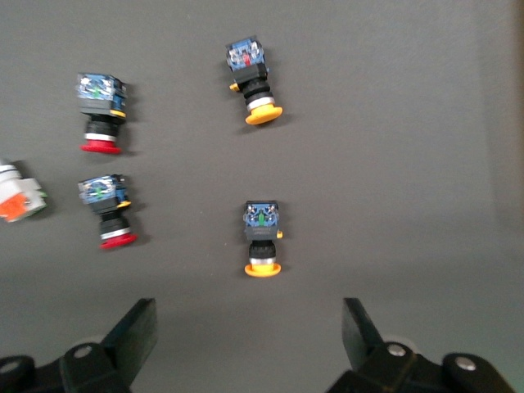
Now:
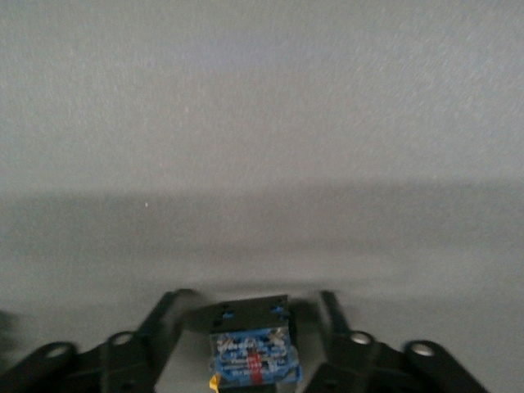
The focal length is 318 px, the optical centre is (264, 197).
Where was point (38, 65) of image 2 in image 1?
out of view
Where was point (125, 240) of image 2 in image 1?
[178, 32]
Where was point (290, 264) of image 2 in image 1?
[253, 29]
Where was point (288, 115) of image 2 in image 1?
out of view
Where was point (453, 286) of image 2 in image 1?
[328, 25]
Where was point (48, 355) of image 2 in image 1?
on the gripper
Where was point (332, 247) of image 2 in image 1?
[270, 17]
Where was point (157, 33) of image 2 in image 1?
out of view
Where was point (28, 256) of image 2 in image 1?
[135, 50]
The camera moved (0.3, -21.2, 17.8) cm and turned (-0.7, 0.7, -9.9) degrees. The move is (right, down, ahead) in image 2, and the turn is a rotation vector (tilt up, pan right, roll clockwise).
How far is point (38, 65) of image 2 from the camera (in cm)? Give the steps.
Match in image 1: out of view, so can't triangulate
Estimated depth ≈ 14.0 cm
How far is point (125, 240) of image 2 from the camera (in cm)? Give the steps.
Match in image 1: (178, 32)
Lens distortion: small
With the camera's turn undone = (178, 32) rotated by (0.7, -0.7, 9.9) degrees = (204, 14)
Parallax in y = 14 − 240 = -226 px
Pixels from centre = 14 − 197 = -183 px
Depth = (focal length × move down − pixels from centre × move ahead) ÷ parallax = (318 × (-21.2) − (-183) × 17.8) ÷ (-226) = (-6741.6 − (-3257.4)) ÷ (-226) = -3484.2 ÷ (-226) = 15.4 cm
